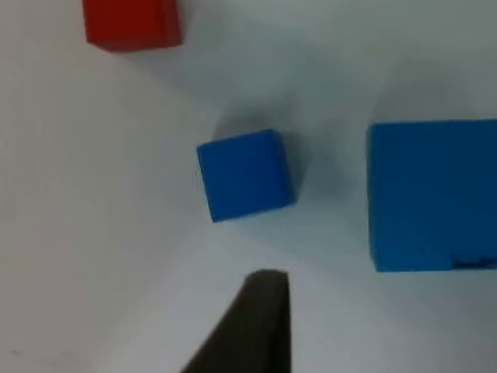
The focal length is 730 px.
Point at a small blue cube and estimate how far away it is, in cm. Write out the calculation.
Position in the image: (246, 173)
Edges: (204, 184), (288, 165)
Span in pixels = √((288 − 204)² + (184 − 165)²) = 86 px
Actual span ≈ 3.1 cm
Depth = focal length × actual span ÷ span in pixels = 730 × 3.1 ÷ 86 = 26.3 cm
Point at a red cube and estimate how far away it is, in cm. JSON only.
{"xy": [129, 3], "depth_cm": 26.9}
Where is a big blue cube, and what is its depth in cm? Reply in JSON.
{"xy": [450, 194], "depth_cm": 23.8}
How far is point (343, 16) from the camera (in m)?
0.297
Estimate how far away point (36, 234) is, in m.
0.287
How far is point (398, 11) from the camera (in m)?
0.297
